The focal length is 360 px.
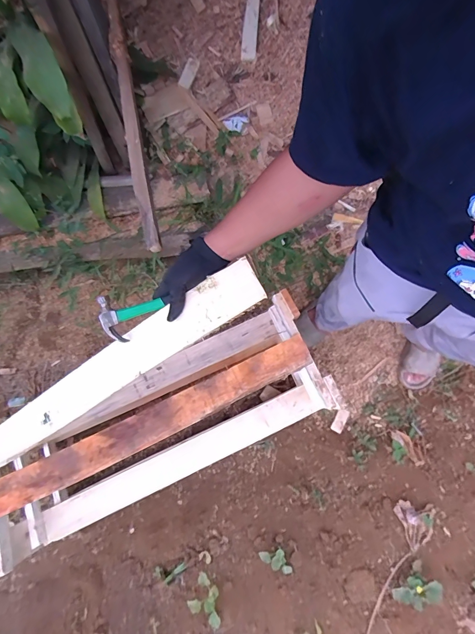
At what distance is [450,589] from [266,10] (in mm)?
1846

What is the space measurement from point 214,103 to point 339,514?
1.413 meters

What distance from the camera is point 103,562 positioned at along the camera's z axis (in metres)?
1.268

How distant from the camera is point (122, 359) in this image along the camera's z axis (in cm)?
68.9

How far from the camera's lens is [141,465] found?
1142 mm

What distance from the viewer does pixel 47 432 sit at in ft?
2.579

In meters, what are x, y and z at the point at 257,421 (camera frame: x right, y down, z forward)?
(0.062, 0.315, 1.167)

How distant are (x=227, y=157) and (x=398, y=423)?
1113 millimetres

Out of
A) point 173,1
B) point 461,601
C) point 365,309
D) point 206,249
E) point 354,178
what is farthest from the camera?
point 461,601

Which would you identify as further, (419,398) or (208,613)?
(419,398)

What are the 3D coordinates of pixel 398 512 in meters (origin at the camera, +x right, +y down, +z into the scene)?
(0.495, 0.587, 1.190)

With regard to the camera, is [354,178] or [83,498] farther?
[83,498]

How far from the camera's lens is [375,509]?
120.9 cm

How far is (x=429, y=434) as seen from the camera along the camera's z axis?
127.3 centimetres

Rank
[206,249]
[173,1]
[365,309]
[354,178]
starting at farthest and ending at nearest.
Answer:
[173,1] > [365,309] > [206,249] > [354,178]

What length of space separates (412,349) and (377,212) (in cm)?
87.5

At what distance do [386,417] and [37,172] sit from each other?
1390 millimetres

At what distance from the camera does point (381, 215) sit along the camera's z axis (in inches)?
22.13

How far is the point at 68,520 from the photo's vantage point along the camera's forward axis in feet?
3.706

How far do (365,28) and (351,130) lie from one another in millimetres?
100

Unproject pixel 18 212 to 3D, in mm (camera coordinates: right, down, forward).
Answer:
(-646, -313, 1007)

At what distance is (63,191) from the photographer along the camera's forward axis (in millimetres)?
1099

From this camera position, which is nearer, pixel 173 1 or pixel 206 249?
pixel 206 249
